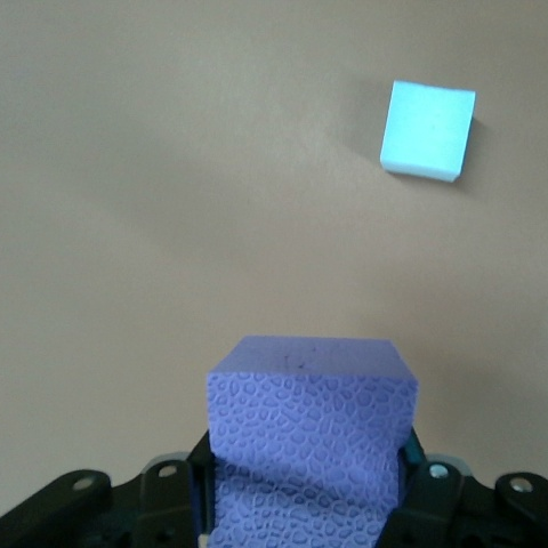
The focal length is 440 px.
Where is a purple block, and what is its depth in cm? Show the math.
Position in the image: (311, 416)
Edges: (210, 441), (404, 441)
Span in pixels = 404 - 210 = 194 px
Actual span ≈ 5.7 cm
Depth = focal length * actual span / span in pixels = 440 * 5.7 / 194 = 12.9 cm
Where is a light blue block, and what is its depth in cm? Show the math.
Position in the image: (427, 120)
Edges: (386, 123), (467, 137)
Span in pixels = sqrt((467 - 386)^2 + (137 - 123)^2) = 82 px
Actual span ≈ 6.0 cm
Depth = focal length * actual span / span in pixels = 440 * 6.0 / 82 = 32.2 cm
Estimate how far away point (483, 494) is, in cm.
11.2
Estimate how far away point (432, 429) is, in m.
0.414
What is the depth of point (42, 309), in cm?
45.5
